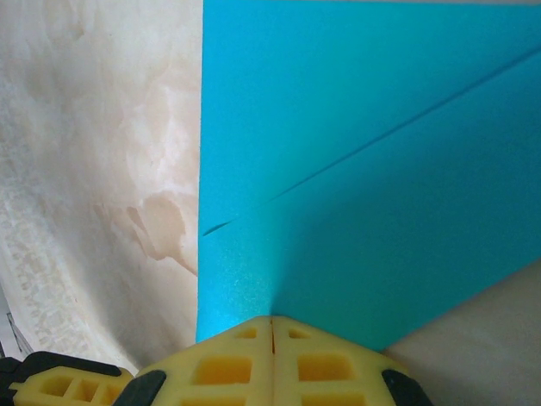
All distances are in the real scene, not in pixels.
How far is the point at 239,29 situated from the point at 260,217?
4.3 centimetres

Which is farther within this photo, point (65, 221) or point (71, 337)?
point (71, 337)

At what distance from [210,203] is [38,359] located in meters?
0.119

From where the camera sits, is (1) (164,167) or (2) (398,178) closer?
(2) (398,178)

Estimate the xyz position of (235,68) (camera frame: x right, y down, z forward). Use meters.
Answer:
(-0.008, -0.030, 0.077)

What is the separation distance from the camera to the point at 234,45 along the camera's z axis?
75mm

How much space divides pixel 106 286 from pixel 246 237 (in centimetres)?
12.9

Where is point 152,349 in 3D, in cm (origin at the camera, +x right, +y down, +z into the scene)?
(-5.7, 7.1, 16.3)

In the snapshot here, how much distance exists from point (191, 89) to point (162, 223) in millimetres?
51

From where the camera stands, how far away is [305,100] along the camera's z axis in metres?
0.067

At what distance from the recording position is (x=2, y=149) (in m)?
0.259

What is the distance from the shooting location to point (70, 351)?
0.302 m

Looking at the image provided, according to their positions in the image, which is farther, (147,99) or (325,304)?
(147,99)

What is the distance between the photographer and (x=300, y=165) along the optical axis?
0.072 meters

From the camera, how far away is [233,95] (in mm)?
79

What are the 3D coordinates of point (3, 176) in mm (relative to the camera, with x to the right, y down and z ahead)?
(-227, -23, 284)

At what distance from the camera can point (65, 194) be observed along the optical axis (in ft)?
0.606

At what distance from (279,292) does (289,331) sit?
10 millimetres

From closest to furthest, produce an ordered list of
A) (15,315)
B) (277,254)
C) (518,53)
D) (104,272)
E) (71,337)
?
1. (518,53)
2. (277,254)
3. (104,272)
4. (71,337)
5. (15,315)

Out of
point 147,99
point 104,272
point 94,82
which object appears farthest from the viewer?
point 104,272

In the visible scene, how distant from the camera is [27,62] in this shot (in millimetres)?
167

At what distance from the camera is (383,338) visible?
0.070 metres

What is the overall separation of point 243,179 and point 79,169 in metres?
0.112
